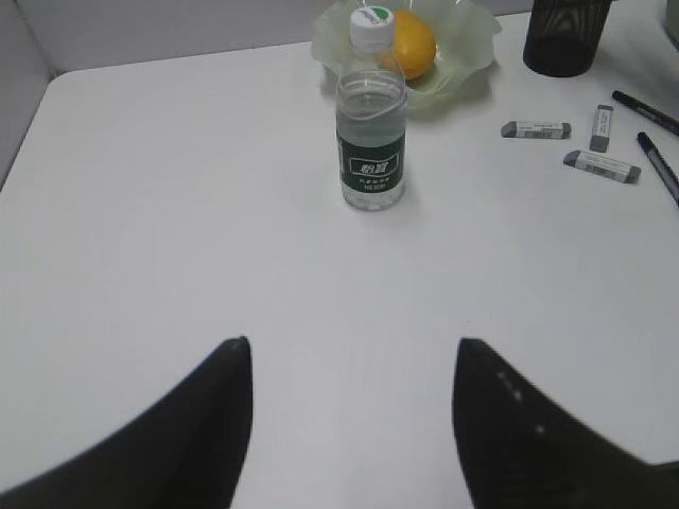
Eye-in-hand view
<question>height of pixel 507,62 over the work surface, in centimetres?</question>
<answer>It's 0.0 cm up.</answer>
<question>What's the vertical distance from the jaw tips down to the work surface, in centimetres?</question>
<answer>I'd estimate 23.4 cm.</answer>
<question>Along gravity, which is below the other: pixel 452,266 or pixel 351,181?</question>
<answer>It's pixel 452,266.</answer>
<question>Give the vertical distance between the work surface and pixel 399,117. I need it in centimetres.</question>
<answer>Its height is 9.5 cm.</answer>
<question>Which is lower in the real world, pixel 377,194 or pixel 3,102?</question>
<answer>Pixel 377,194 is lower.</answer>
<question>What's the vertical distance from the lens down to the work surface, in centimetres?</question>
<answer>It's 34.7 cm up.</answer>
